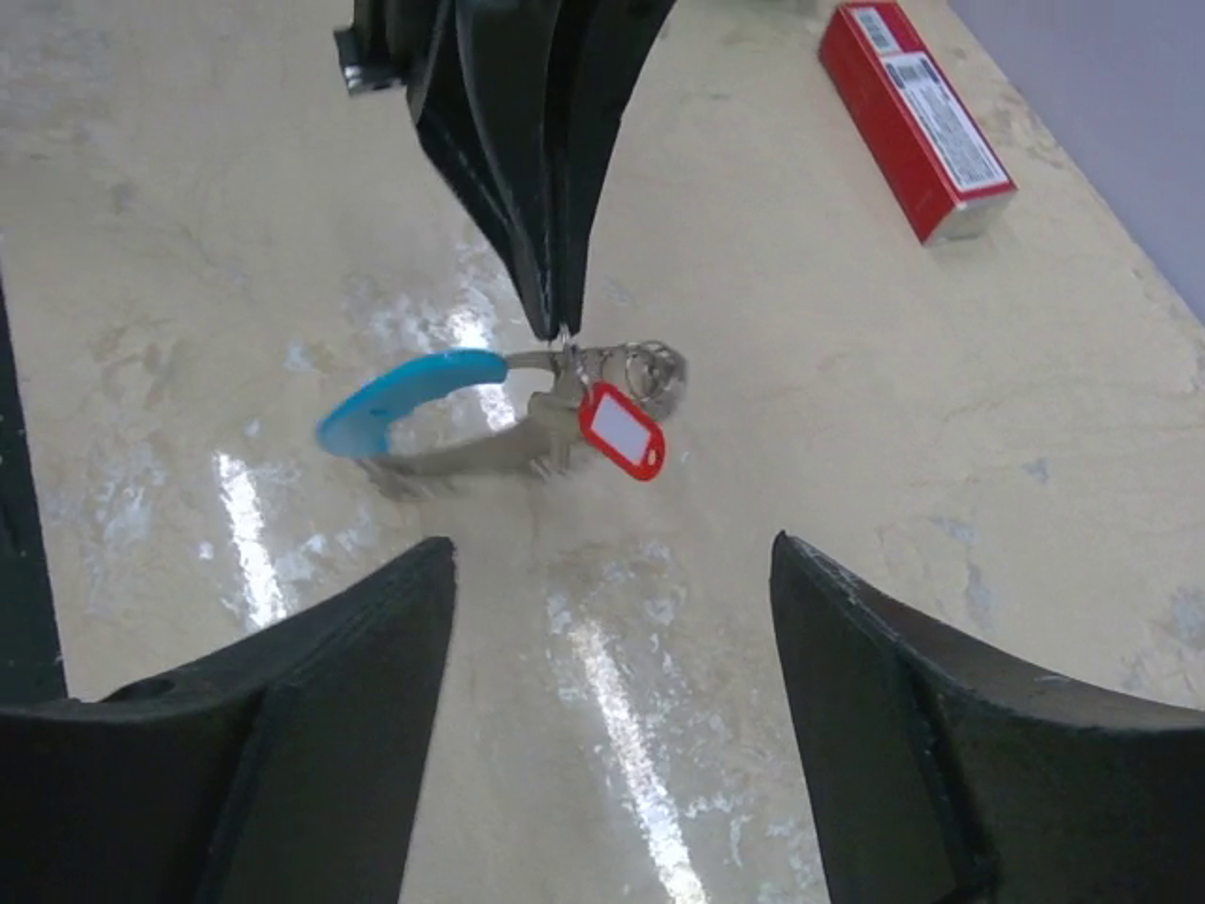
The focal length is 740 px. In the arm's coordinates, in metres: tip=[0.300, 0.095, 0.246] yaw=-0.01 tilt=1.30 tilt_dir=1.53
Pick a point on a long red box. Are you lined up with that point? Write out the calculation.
Long red box: at (947, 177)
Going straight down, the gripper lands at: (559, 694)
Gap right in the image ≈ 0.233 m
Gap up in the image ≈ 0.313 m
Image right, in the arm's axes = (cos(yaw), sin(yaw)) = (cos(-0.01), sin(-0.01)) = (1.000, -0.010)
Image up, in the arm's axes = (-sin(yaw), cos(yaw)) = (0.010, 1.000)
Move = gap right · image right + gap up · image up = 0.233 · (1.000, -0.010) + 0.313 · (0.010, 1.000) = (0.236, 0.311) m
Goal = tip + move = (0.300, 0.095) + (0.236, 0.311) = (0.536, 0.406) m
Length of the move = √(0.236² + 0.311²) = 0.390 m
Lined up (within 0.02 m)? 0.390 ≥ 0.02, so no
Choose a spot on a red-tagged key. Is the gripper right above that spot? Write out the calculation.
Red-tagged key: at (612, 422)
Going straight down, the gripper lands at: (559, 694)
Gap right in the image ≈ 0.008 m
Gap up in the image ≈ 0.069 m
Image right, in the arm's axes = (cos(yaw), sin(yaw)) = (cos(-0.01), sin(-0.01)) = (1.000, -0.010)
Image up, in the arm's axes = (-sin(yaw), cos(yaw)) = (0.010, 1.000)
Move = gap right · image right + gap up · image up = 0.008 · (1.000, -0.010) + 0.069 · (0.010, 1.000) = (0.009, 0.069) m
Goal = tip + move = (0.300, 0.095) + (0.009, 0.069) = (0.309, 0.164) m
Length of the move = √(0.009² + 0.069²) = 0.070 m
Lined up (within 0.02 m)? 0.070 ≥ 0.02, so no
